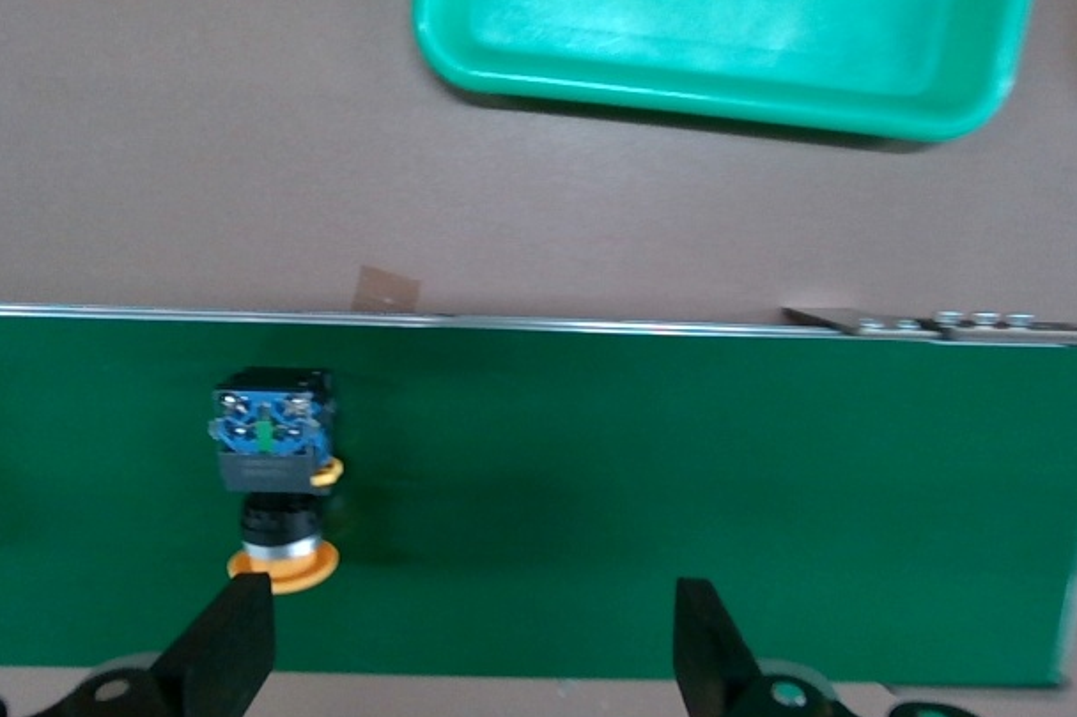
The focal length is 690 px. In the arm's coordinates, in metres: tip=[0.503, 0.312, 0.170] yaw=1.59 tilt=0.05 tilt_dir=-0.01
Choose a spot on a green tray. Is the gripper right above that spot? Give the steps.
Green tray: pixel (868, 25)
Where the gripper would land: (495, 456)
Error right in the image ~ 0.166 m
Error up in the image ~ 0.175 m
Image right, in the arm's axes = (cos(yaw), sin(yaw)) = (cos(1.59), sin(1.59)) = (-0.019, 1.000)
Image up, in the arm's axes = (-sin(yaw), cos(yaw)) = (-1.000, -0.019)
Move = error right * image right + error up * image up = 0.166 * (-0.019, 1.000) + 0.175 * (-1.000, -0.019) = (-0.178, 0.163) m
Goal = tip + move = (0.503, 0.312) + (-0.178, 0.163) = (0.325, 0.475) m
Length of the move = sqrt((-0.178)**2 + 0.163**2) = 0.241 m
Lined up (within 0.02 m)? 0.241 >= 0.02, so no
